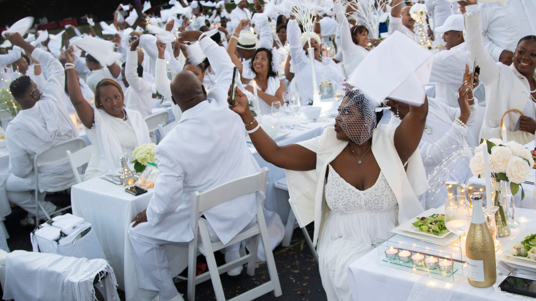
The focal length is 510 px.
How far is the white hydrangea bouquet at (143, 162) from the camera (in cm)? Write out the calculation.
Endpoints: (146, 143), (148, 180)
Physical span ≈ 29.6 cm
Apparent span = √((148 − 146)² + (180 − 143)²) = 37 px
Distance = focal length × physical span ÷ apparent span = 510 × 29.6 ÷ 37 = 408.0 cm
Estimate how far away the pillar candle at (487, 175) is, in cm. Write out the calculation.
Endpoints: (485, 142), (491, 208)
Physical span ≈ 27.2 cm
Apparent span = √((491 − 485)² + (208 − 142)²) = 66 px
Distance = focal length × physical span ÷ apparent span = 510 × 27.2 ÷ 66 = 210.2 cm
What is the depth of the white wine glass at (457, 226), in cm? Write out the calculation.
Endpoints: (464, 196), (461, 257)
Physical span ≈ 26.9 cm
Apparent span = √((464 − 461)² + (257 − 196)²) = 61 px
Distance = focal length × physical span ÷ apparent span = 510 × 26.9 ÷ 61 = 224.9 cm
